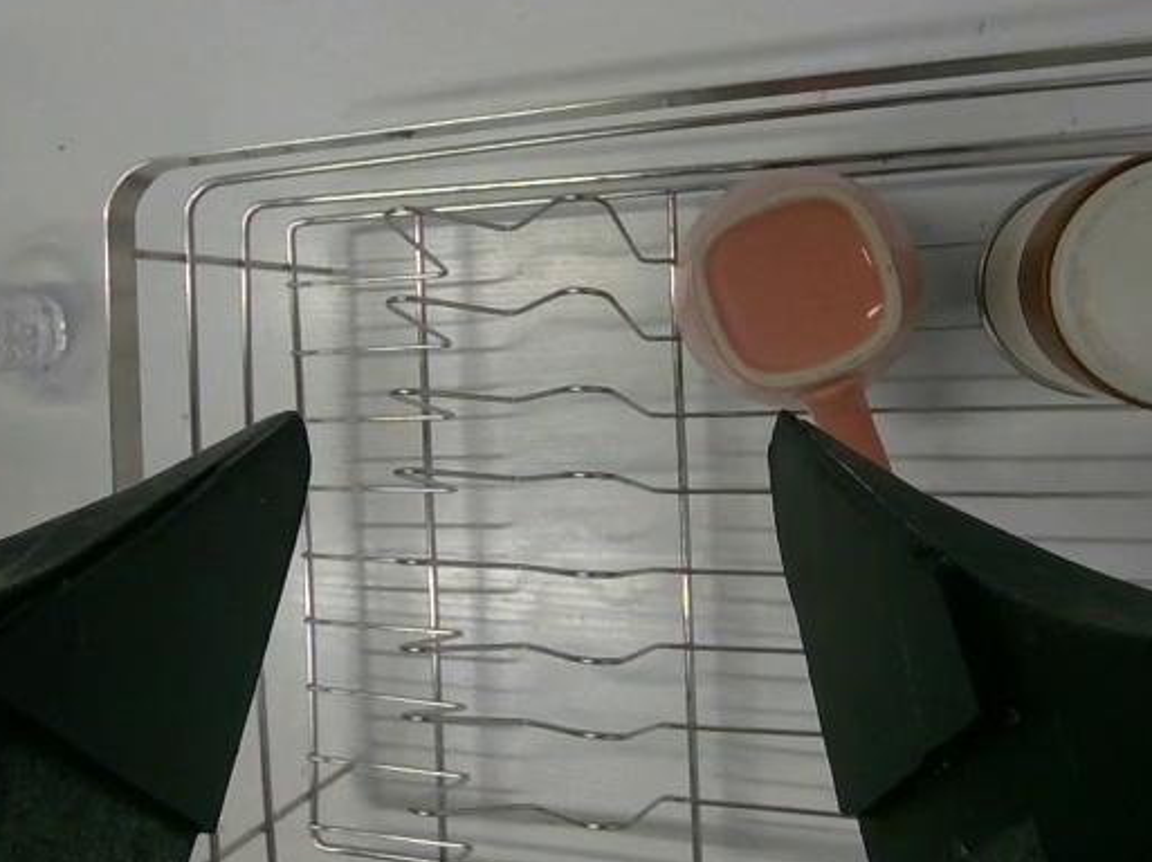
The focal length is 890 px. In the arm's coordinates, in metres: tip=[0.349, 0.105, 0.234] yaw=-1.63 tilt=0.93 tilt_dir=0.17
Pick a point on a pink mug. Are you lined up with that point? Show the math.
Pink mug: pixel (796, 286)
Where the gripper would land, going straight down: (718, 380)
Gap right in the image ≈ 0.038 m
Gap up in the image ≈ 0.029 m
Image right, in the arm's axes = (cos(yaw), sin(yaw)) = (cos(-1.63), sin(-1.63)) = (-0.059, -0.998)
Image up, in the arm's axes = (-sin(yaw), cos(yaw)) = (0.998, -0.059)
Move = gap right × image right + gap up × image up = 0.038 × (-0.059, -0.998) + 0.029 × (0.998, -0.059) = (0.027, -0.040) m
New position = tip + move = (0.349, 0.105) + (0.027, -0.040) = (0.376, 0.065) m
Distance to move = √(0.027² + (-0.040)²) = 0.048 m
Lined up (within 0.02 m)? 0.048 ≥ 0.02, so no
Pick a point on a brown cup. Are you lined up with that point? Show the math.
Brown cup: pixel (1141, 277)
Where the gripper would land, going straight down: (718, 380)
Gap right in the image ≈ 0.122 m
Gap up in the image ≈ 0.031 m
Image right, in the arm's axes = (cos(yaw), sin(yaw)) = (cos(-1.63), sin(-1.63)) = (-0.059, -0.998)
Image up, in the arm's axes = (-sin(yaw), cos(yaw)) = (0.998, -0.059)
Move = gap right × image right + gap up × image up = 0.122 × (-0.059, -0.998) + 0.031 × (0.998, -0.059) = (0.024, -0.124) m
New position = tip + move = (0.349, 0.105) + (0.024, -0.124) = (0.373, -0.019) m
Distance to move = √(0.024² + (-0.124)²) = 0.126 m
Lined up (within 0.02 m)? 0.126 ≥ 0.02, so no
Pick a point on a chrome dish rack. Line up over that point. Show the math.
Chrome dish rack: pixel (122, 355)
Where the gripper would land, going straight down: (718, 380)
Gap right in the image ≈ -0.197 m
Gap up in the image ≈ 0.011 m
Image right, in the arm's axes = (cos(yaw), sin(yaw)) = (cos(-1.63), sin(-1.63)) = (-0.059, -0.998)
Image up, in the arm's axes = (-sin(yaw), cos(yaw)) = (0.998, -0.059)
Move = gap right × image right + gap up × image up = -0.197 × (-0.059, -0.998) + 0.011 × (0.998, -0.059) = (0.023, 0.196) m
New position = tip + move = (0.349, 0.105) + (0.023, 0.196) = (0.372, 0.301) m
Distance to move = √(0.023² + 0.196²) = 0.197 m
Lined up before the move (within 0.02 m)? 0.197 ≥ 0.02, so no
